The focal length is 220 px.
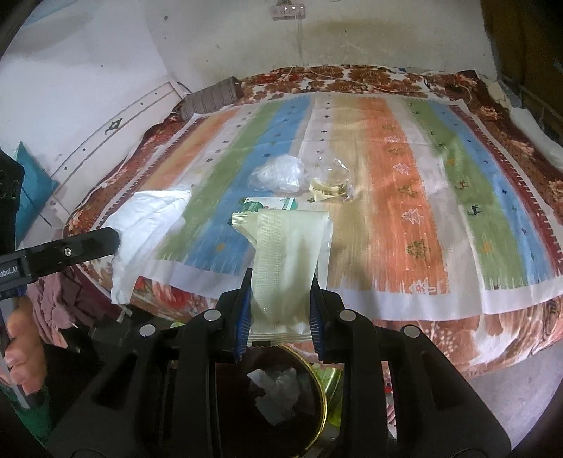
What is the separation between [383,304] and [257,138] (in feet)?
1.91

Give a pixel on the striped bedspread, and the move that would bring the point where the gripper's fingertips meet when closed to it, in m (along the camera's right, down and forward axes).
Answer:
(404, 225), offset (0.208, -0.032, 0.190)

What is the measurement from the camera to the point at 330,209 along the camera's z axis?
38.0cm

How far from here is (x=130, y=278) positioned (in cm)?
11.6

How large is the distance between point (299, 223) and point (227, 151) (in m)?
0.58

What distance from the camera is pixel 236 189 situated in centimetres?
48.7

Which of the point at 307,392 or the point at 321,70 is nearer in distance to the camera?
the point at 307,392

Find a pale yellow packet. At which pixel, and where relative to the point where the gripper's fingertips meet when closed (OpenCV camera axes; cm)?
(289, 254), offset (0.4, -2.1, -1.9)

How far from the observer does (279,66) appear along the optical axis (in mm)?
1027

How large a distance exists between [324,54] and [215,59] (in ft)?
2.27

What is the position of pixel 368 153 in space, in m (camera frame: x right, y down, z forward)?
(0.213, -0.167, 0.468)

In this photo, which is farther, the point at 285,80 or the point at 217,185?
the point at 285,80

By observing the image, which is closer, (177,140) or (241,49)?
(177,140)

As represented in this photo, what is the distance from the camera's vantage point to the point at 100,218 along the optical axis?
0.57 meters

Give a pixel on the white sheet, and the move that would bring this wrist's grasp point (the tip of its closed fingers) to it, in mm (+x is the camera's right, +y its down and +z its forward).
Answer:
[147,225], offset (-90, -35, -1)

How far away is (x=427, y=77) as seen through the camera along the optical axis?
68.3cm

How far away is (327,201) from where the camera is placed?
395mm

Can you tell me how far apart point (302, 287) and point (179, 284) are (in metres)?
0.31

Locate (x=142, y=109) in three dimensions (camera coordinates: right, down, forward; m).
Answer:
(-0.867, -0.720, 1.036)

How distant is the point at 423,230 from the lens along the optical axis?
0.30m
